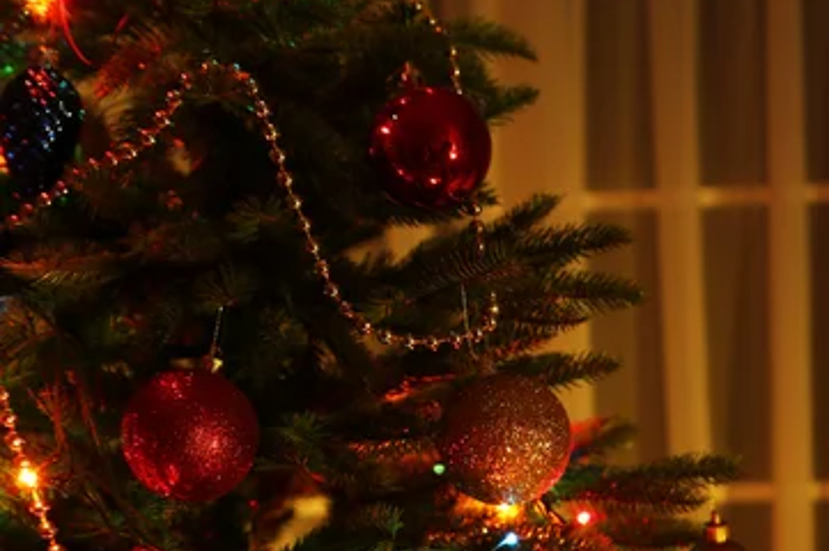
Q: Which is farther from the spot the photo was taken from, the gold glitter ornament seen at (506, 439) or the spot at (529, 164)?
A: The spot at (529, 164)
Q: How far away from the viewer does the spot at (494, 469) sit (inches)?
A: About 40.7 inches
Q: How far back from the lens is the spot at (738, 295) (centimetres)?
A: About 169.6 centimetres
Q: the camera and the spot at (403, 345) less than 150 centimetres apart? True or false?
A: True
